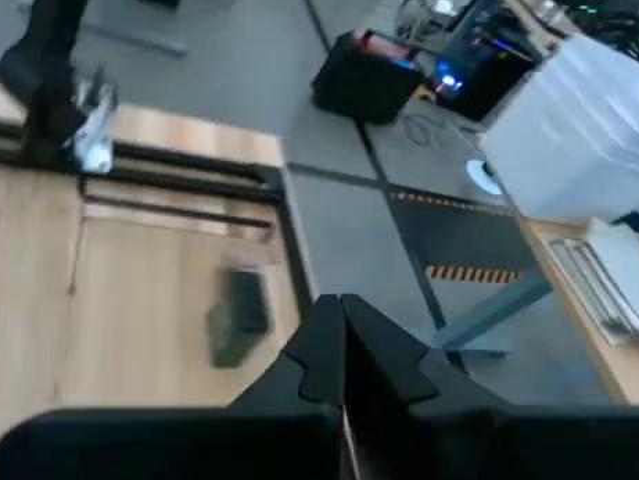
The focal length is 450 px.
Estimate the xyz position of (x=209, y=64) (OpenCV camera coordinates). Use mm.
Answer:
(-540, -863, 2179)

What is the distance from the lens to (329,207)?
2.015m

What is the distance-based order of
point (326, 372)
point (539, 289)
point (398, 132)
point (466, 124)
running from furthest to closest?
point (466, 124)
point (398, 132)
point (539, 289)
point (326, 372)

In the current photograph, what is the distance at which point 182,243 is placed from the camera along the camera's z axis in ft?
2.125

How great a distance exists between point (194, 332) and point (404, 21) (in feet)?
12.275

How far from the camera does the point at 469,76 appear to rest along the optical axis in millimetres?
2987

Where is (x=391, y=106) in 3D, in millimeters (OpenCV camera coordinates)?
(386, -723, 2445)

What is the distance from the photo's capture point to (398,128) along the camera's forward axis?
271.4 centimetres

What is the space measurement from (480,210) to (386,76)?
3.100 ft

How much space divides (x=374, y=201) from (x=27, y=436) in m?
2.195

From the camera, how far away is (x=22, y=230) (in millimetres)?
543

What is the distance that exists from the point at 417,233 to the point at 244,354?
1898 millimetres

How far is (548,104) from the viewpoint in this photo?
102.1cm

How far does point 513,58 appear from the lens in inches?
111.84

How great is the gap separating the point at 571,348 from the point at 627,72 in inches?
65.45

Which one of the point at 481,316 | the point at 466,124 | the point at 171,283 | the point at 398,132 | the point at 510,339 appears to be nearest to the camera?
the point at 171,283

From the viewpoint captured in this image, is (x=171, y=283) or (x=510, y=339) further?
(x=510, y=339)

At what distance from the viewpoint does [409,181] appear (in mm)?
2447

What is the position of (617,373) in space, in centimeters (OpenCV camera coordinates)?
(59.3, 26.6, 91.9)

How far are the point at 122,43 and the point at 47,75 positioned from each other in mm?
1701

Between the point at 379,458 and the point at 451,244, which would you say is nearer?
the point at 379,458

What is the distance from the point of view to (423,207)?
237.6 cm

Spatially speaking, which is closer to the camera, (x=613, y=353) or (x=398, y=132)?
(x=613, y=353)
